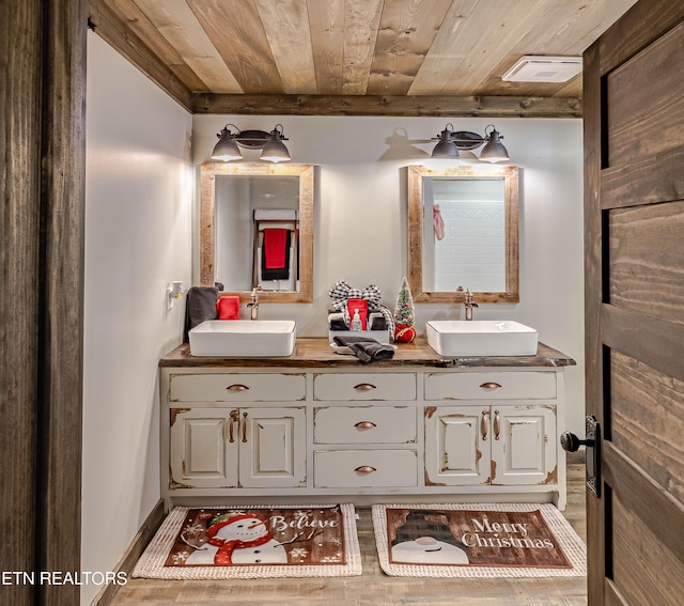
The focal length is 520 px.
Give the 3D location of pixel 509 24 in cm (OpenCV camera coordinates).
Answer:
(71, -119, 222)

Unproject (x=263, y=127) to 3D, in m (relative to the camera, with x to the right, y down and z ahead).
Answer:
(-0.50, -1.11, 3.31)

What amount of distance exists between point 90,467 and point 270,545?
972 mm

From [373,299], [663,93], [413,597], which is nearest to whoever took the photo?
[663,93]

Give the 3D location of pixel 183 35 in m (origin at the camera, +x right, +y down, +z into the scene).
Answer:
(-0.71, -1.20, 2.35)

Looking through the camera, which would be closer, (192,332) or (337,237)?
(192,332)

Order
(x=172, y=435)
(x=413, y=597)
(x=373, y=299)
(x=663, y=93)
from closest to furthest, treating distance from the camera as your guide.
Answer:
1. (x=663, y=93)
2. (x=413, y=597)
3. (x=172, y=435)
4. (x=373, y=299)

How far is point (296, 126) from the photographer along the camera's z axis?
331cm

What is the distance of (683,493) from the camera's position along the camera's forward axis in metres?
0.85

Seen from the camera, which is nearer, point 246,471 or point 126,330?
point 126,330

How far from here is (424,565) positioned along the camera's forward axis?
231 cm

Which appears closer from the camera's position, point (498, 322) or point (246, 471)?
point (246, 471)

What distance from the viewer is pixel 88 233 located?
1862 millimetres

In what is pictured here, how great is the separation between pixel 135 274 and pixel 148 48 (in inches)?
42.6

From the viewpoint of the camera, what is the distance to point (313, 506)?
2816 millimetres

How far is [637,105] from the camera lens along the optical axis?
1.00 m

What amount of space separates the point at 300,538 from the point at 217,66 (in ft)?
7.99

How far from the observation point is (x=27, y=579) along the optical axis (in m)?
0.63

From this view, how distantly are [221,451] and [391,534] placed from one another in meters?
0.96

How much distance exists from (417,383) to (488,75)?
5.71ft

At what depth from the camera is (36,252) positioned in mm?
635

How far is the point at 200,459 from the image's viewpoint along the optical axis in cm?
274

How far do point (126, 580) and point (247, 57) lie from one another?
2.48 meters
